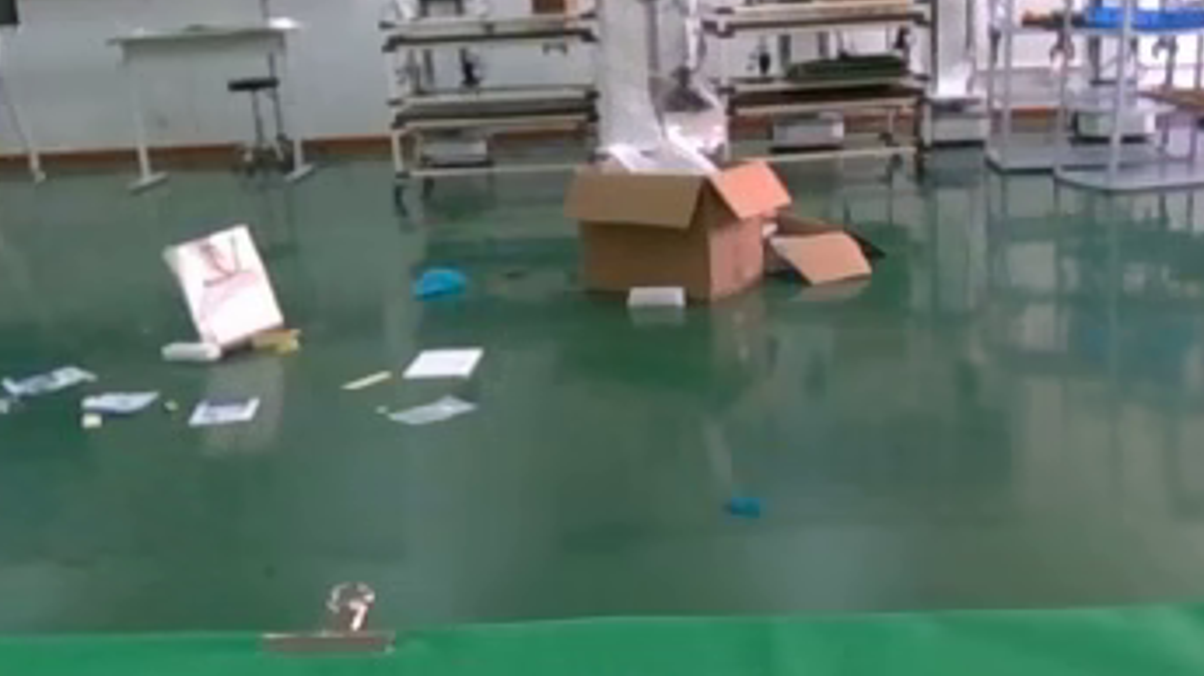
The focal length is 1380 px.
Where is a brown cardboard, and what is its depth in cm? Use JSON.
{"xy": [656, 229], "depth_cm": 439.1}
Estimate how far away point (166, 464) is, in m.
3.365
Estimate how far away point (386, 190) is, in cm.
658.4
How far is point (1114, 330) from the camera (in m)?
4.294
